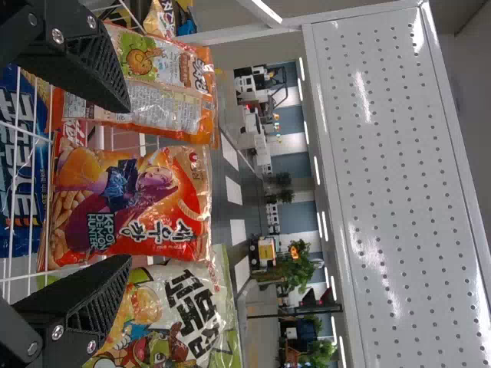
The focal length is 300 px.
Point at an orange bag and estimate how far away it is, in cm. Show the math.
Pixel: (120, 202)
Edges: (51, 202), (210, 215)
Size in the image = sqrt((210 - 51)**2 + (215 - 202)**2) = 160 px
Physical size ~ 19.4 cm
Depth = focal length * physical size / size in the image = 300 * 19.4 / 160 = 36.4 cm
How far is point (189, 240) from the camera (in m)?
0.394
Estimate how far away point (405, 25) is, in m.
0.447
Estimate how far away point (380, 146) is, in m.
0.421
